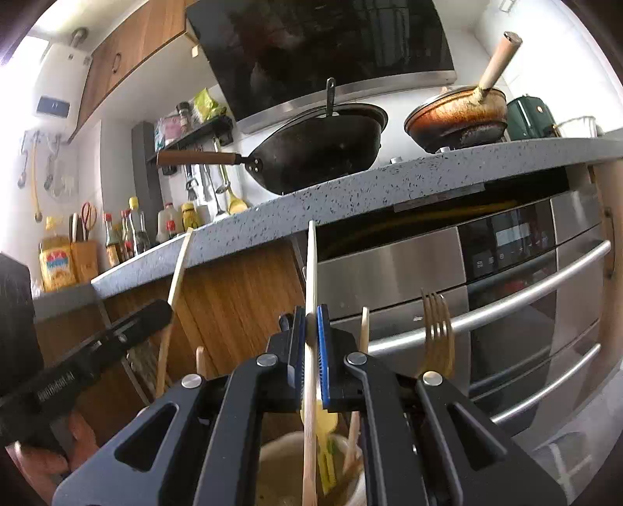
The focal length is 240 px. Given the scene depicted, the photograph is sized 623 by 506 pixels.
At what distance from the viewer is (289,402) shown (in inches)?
2.55

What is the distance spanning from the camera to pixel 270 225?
261 mm

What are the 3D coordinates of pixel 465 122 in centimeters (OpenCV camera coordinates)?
(34.4, -29.3, 38.3)

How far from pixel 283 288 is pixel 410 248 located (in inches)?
6.40

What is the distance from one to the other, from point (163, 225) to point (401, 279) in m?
0.881

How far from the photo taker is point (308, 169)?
18.74 inches

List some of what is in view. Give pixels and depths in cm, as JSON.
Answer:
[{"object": "holder", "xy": [280, 446], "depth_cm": 12.3}, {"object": "yellow utensil", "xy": [325, 424], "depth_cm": 12.0}, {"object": "gold fork", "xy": [438, 331], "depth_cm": 23.1}]

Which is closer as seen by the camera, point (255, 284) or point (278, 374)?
point (278, 374)

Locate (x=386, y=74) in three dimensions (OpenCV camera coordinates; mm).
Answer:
(285, -663, 657)

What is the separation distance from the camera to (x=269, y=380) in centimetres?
7.4

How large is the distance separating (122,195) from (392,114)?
116.2cm

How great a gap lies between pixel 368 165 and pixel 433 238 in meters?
0.335

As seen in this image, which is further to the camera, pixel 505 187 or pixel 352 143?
pixel 352 143

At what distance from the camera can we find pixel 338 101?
29.98 inches

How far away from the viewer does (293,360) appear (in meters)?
0.079

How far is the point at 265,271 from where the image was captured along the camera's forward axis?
0.986 feet

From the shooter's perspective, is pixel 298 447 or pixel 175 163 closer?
pixel 298 447

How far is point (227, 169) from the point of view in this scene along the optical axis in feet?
2.877
